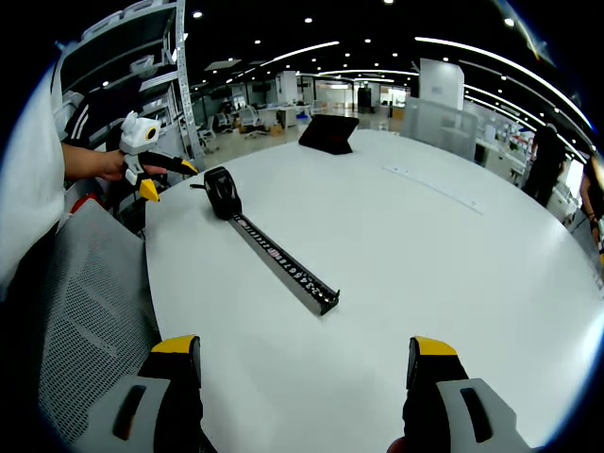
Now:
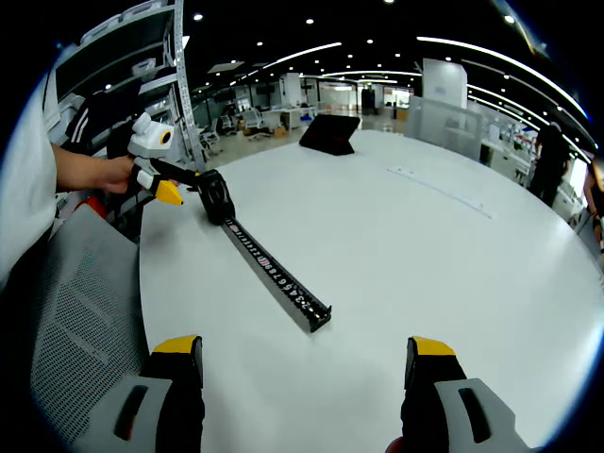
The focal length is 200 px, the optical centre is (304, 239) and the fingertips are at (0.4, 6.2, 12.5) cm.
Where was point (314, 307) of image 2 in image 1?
[323, 292]
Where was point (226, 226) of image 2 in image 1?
[234, 221]
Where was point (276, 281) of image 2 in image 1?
[286, 270]
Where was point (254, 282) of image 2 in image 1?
[264, 273]
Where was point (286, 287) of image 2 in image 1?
[296, 275]
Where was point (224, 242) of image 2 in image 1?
[232, 235]
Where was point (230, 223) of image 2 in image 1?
[238, 218]
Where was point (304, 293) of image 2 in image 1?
[313, 280]
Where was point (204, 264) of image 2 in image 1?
[214, 257]
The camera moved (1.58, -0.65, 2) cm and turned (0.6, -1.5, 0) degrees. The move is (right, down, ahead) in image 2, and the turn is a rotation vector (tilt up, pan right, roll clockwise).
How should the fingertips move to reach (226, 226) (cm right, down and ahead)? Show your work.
In image 1: (234, 221)
Lens distortion: too large to triangulate
Estimated depth ≈ 30.3 cm
Right of the camera ≈ -12.6 cm
Down from the camera ≈ -2.1 cm
From the fingertips = (right, down, depth) - fingertips = (-12.6, -2.1, 30.3) - (0.4, 6.2, 12.5) = (-13.0, -8.3, 17.8) cm
Is that point where the fingertips would close? no
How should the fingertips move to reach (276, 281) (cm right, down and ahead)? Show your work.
In image 1: (286, 270)
Lens distortion: too large to triangulate
Estimated depth ≈ 20.7 cm
Right of the camera = (x - centre x) × depth / focal length = (276 - 304) × 20.7 / 200 = -2.9 cm
Down from the camera = (y - centre y) × depth / focal length = (281 - 239) × 20.7 / 200 = 4.3 cm
From the fingertips = (right, down, depth) - fingertips = (-2.9, 4.3, 20.7) - (0.4, 6.2, 12.5) = (-3.3, -1.9, 8.2) cm
Is that point where the fingertips would close? no
